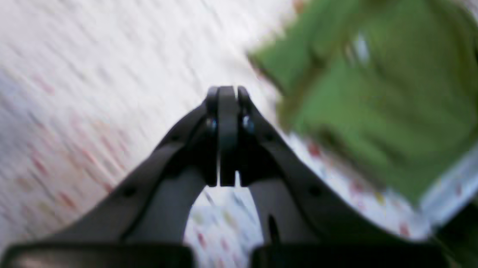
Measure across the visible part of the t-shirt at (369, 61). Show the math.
True size ~ 20.4 cm
Endpoints: (303, 3), (469, 150)
Size in the image = sqrt((469 - 303)**2 + (150 - 3)**2) = 222 px
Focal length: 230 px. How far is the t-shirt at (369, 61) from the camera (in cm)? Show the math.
Depth = focal length * true size / size in the image = 230 * 20.4 / 222 = 21.1 cm
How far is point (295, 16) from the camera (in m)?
0.226
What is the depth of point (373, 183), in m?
0.236
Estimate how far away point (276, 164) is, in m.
0.074
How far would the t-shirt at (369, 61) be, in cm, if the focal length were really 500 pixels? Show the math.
Depth = focal length * true size / size in the image = 500 * 20.4 / 222 = 45.9 cm
